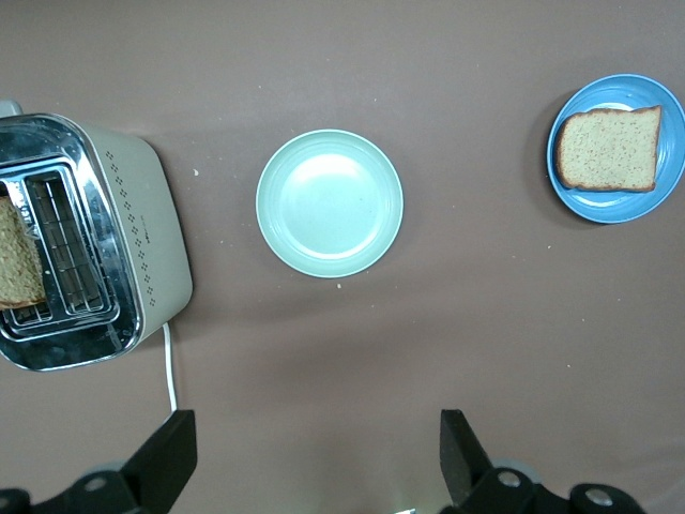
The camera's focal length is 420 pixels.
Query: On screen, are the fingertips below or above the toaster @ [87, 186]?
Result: Below.
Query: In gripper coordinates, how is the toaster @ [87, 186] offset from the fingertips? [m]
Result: 0.237 m to the left; 0.113 m up; 0.239 m forward.
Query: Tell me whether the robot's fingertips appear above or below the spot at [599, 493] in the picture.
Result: Above.
